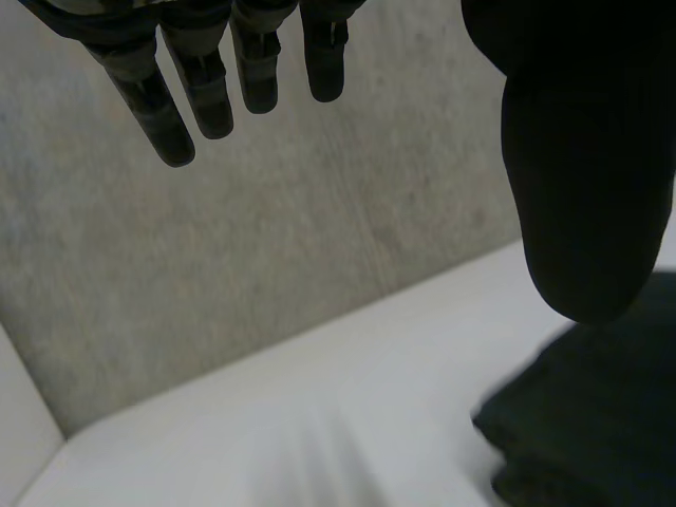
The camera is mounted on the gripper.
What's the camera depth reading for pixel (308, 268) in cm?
71.0 centimetres.
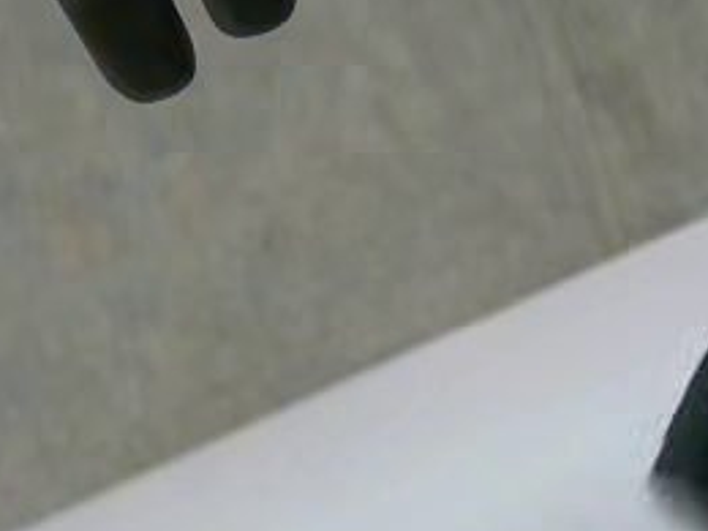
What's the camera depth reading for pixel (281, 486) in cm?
58.1 centimetres.
